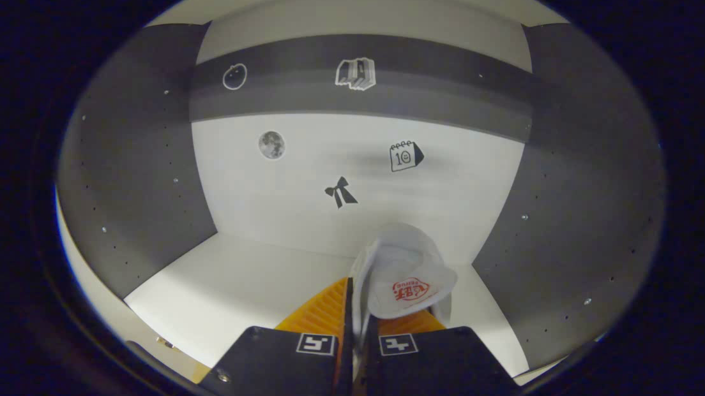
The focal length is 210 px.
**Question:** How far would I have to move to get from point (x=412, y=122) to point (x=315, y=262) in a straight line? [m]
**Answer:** Approximately 0.275 meters.

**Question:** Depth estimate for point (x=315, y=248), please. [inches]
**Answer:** Approximately 13.1 inches.

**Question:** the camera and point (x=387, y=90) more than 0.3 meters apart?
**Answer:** No.

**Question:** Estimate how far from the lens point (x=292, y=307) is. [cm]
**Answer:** Approximately 21.2 centimeters.

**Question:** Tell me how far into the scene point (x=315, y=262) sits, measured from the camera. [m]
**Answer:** Approximately 0.318 meters.

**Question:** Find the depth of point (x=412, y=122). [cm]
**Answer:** Approximately 21.6 centimeters.

